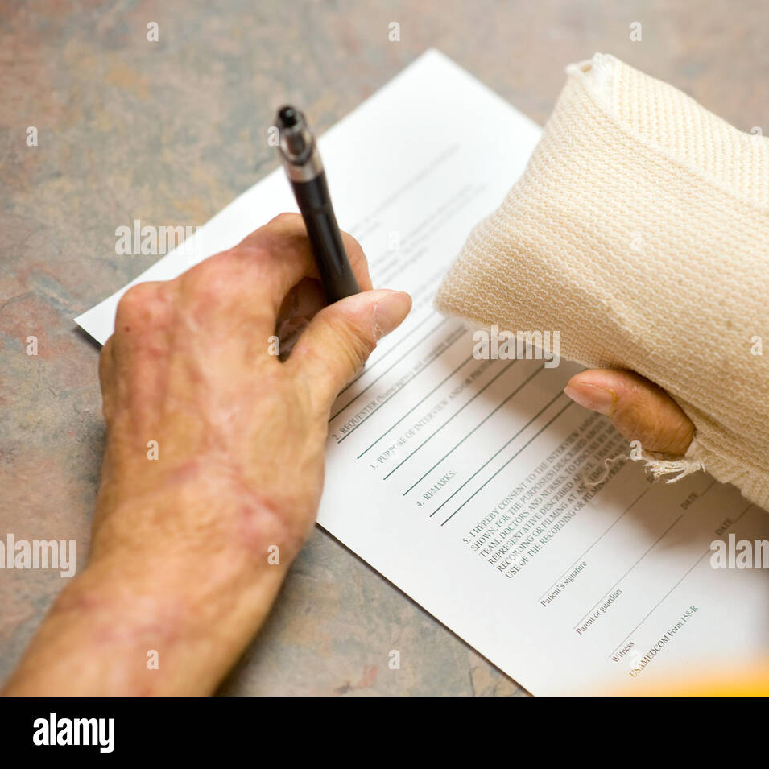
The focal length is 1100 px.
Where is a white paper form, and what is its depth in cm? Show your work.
Location: (506, 437)
Opposite edges: (323, 139), (663, 684)
Size in pixels = √((663 - 323)² + (684 - 139)²) = 642 px
True size ≈ 24.0 cm
Depth = focal length × true size / size in pixels = 1100 × 24.0 / 642 = 41.1 cm
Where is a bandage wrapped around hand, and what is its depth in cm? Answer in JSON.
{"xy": [717, 306], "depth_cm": 36.3}
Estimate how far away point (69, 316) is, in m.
0.419
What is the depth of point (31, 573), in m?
0.381
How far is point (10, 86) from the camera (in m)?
0.452
